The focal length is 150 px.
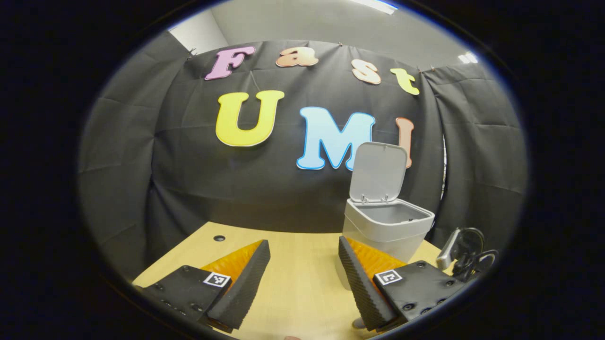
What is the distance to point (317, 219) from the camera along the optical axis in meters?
0.780

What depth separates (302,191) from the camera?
75.5 centimetres

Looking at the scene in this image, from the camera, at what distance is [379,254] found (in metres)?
0.098

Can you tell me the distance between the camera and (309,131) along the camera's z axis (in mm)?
700

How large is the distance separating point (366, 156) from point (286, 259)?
54.7 centimetres

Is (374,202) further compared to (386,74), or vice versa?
(386,74)

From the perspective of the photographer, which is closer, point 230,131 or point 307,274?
point 307,274

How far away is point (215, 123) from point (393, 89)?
1.162 metres

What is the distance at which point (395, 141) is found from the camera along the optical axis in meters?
0.772

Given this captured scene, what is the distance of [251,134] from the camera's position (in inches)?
27.69

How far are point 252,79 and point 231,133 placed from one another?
0.394 meters

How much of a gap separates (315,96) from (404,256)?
0.858 meters

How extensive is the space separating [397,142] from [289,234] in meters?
0.887

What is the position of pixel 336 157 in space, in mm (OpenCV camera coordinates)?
(175, -93, 726)

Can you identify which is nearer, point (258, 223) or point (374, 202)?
point (374, 202)

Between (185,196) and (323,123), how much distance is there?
0.921 meters

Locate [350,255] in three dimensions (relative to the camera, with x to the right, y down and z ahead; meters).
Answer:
(0.041, 0.075, 0.103)

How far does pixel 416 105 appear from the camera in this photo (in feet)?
2.534

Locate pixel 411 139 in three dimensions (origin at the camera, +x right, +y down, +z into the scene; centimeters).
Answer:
(73.1, -26.2, 78.1)

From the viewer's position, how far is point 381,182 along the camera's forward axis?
47.9 cm

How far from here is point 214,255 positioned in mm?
472
